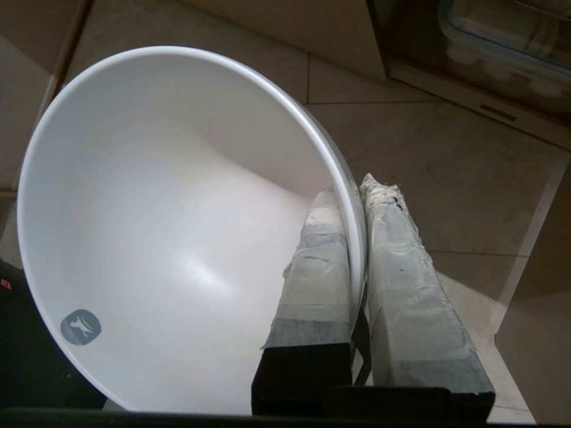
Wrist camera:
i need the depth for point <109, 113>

Along the camera's viewing axis, point <109, 113> is 13.3cm out.

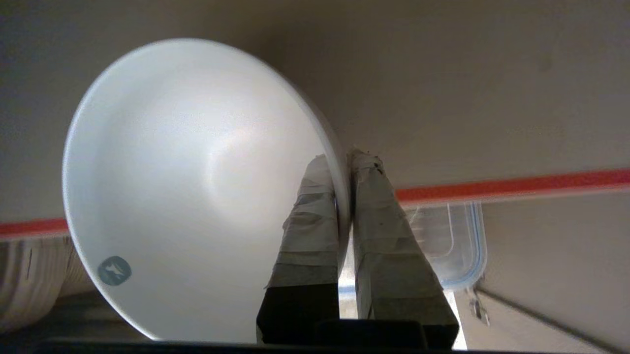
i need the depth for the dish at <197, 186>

Along the camera's viewing axis, the dish at <197, 186> is 16.6cm out.

